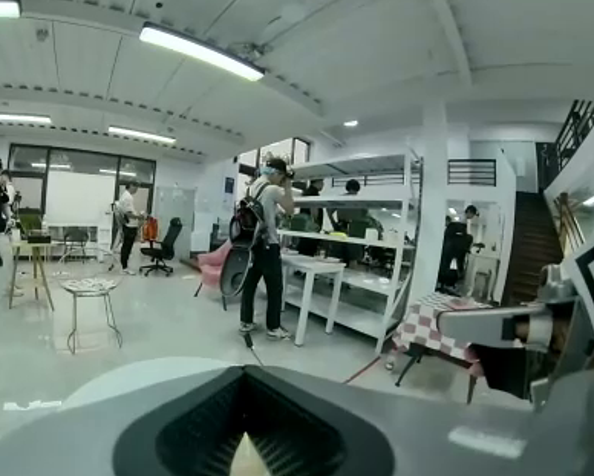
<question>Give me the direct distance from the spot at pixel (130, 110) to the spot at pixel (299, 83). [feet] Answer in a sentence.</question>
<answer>The distance of the spot at pixel (130, 110) from the spot at pixel (299, 83) is about 11.8 feet.</answer>
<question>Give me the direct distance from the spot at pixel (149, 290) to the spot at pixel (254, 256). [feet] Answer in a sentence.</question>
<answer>The distance of the spot at pixel (149, 290) from the spot at pixel (254, 256) is about 8.5 feet.</answer>
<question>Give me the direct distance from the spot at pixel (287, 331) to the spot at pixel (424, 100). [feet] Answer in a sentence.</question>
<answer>The distance of the spot at pixel (287, 331) from the spot at pixel (424, 100) is about 13.5 feet.</answer>
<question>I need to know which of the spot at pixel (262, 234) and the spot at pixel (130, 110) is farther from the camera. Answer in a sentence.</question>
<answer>Looking at the spot at pixel (262, 234) and the spot at pixel (130, 110), the one further back is the spot at pixel (130, 110).</answer>
